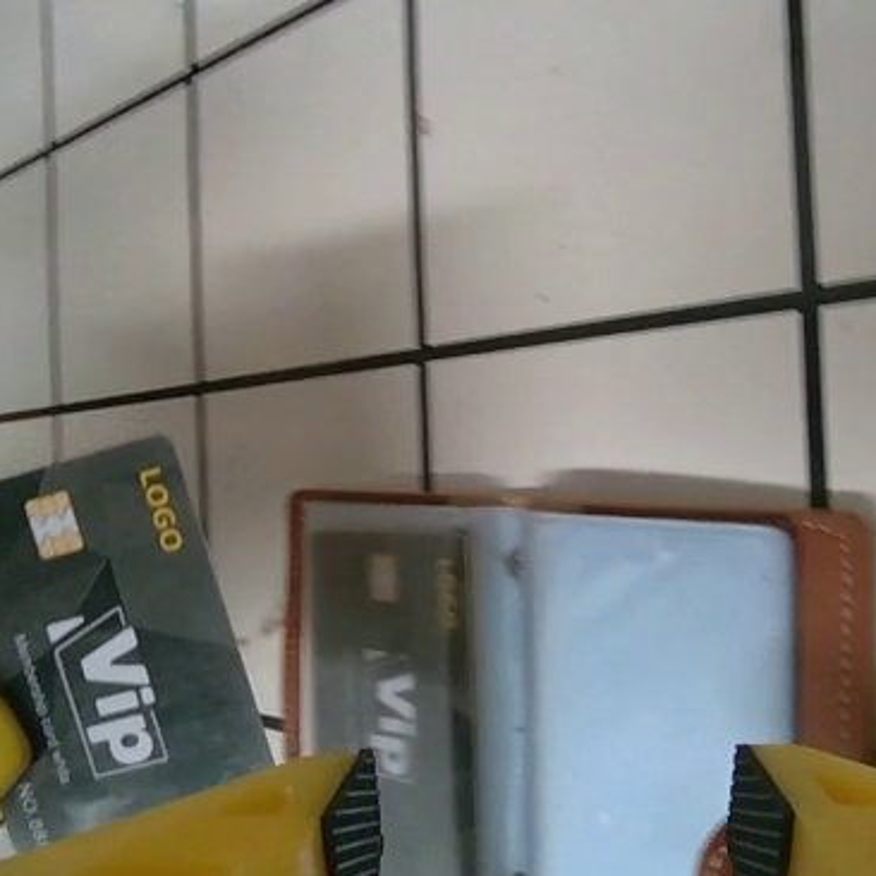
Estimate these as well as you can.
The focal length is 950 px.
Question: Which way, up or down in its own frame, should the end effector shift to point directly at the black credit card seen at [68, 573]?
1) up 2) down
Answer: 2

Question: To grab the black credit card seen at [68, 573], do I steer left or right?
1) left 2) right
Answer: 1

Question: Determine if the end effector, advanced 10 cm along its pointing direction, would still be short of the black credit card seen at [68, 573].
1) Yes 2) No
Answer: 2

